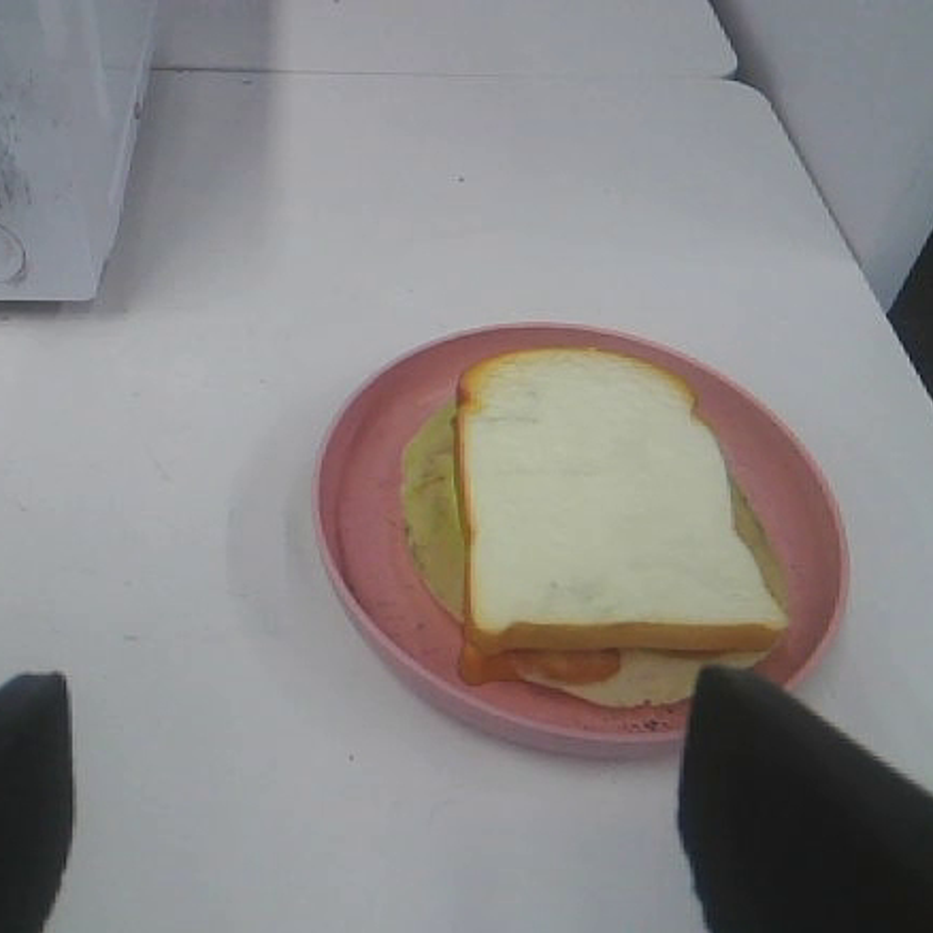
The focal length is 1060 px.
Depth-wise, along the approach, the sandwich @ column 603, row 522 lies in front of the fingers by 26 cm.
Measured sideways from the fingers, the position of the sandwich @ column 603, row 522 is 9 cm right.
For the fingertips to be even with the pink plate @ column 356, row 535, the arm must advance 30 cm.
